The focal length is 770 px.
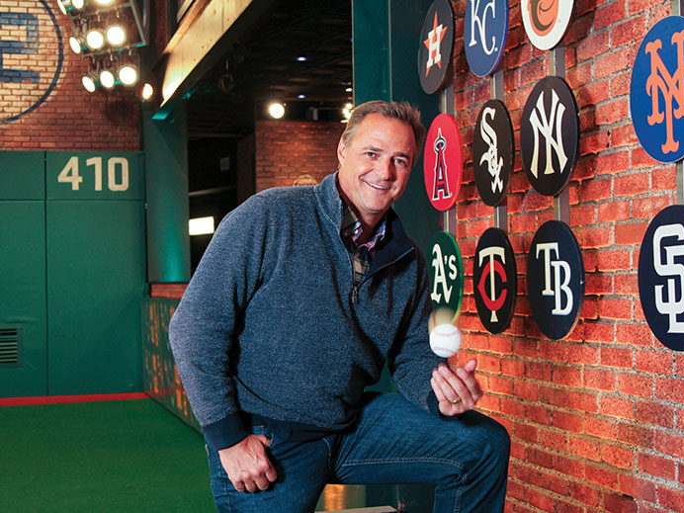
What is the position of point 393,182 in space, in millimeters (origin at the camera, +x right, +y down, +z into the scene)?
(148, -211, 2186)

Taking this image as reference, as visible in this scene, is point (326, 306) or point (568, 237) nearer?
point (326, 306)

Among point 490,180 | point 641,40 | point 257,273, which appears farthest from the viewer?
point 490,180

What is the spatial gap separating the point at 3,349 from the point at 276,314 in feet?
26.0

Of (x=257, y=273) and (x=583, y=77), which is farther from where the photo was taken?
(x=583, y=77)

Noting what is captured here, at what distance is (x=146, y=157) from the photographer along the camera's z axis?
9653 millimetres

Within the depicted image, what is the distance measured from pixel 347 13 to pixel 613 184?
21.3 feet

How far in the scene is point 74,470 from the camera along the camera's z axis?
5.26m

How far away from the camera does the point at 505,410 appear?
3.31 m

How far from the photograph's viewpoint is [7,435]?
6702 millimetres

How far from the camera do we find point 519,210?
10.3 ft

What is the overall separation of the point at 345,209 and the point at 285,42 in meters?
7.96

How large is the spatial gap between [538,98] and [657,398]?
1168mm

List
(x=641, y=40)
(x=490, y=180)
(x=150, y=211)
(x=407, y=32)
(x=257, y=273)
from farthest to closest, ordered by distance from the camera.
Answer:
(x=150, y=211)
(x=407, y=32)
(x=490, y=180)
(x=641, y=40)
(x=257, y=273)

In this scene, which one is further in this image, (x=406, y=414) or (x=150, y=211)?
(x=150, y=211)

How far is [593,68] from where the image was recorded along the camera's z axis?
2.68m

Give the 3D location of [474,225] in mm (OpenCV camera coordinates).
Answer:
(609, -140, 3511)

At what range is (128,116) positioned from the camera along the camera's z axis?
9.96 metres

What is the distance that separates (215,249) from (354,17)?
2.15 m

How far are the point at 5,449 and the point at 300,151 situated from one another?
818cm

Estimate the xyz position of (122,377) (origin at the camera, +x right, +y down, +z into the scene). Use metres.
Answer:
(-2.65, 1.45, 9.30)

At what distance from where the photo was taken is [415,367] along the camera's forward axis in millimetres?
2347

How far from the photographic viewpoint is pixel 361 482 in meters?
2.28
